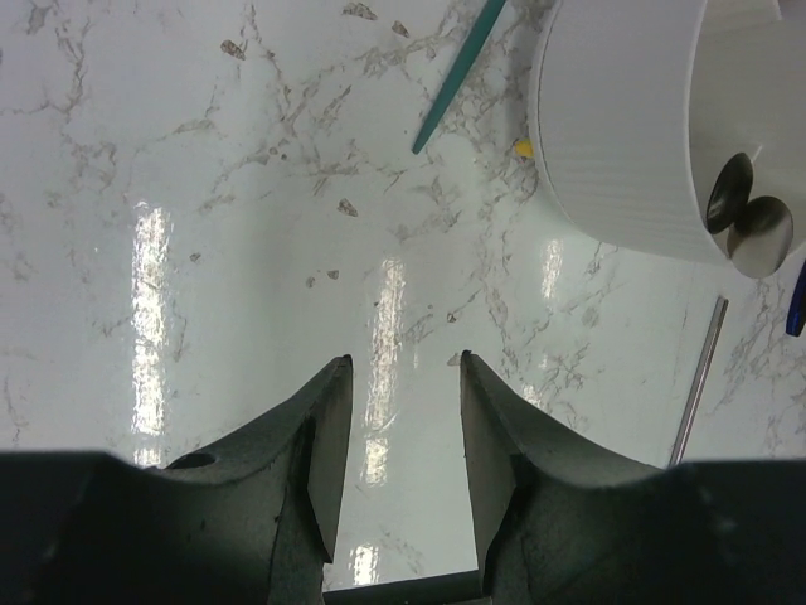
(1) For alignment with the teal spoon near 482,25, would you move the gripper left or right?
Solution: right
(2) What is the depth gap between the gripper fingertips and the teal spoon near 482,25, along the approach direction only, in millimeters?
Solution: 187 mm
